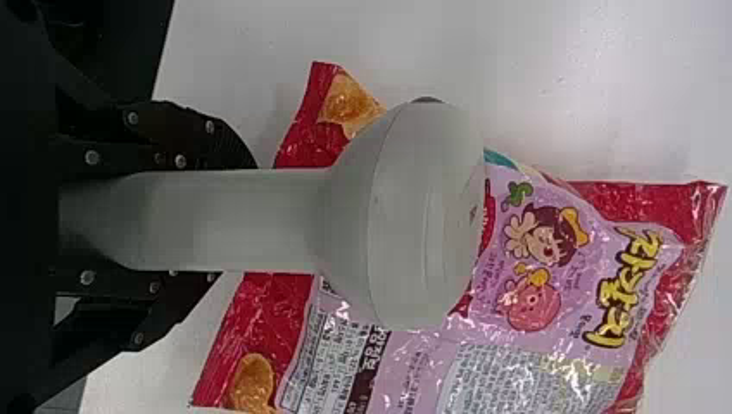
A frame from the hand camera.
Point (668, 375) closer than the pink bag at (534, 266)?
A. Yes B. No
B
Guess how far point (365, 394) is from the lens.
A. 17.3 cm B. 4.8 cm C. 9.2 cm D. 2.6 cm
A
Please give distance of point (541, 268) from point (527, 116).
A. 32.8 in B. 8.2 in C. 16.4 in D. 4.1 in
D
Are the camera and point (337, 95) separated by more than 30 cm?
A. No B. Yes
A
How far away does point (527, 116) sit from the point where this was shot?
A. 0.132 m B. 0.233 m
B
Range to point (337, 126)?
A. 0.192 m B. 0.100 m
A
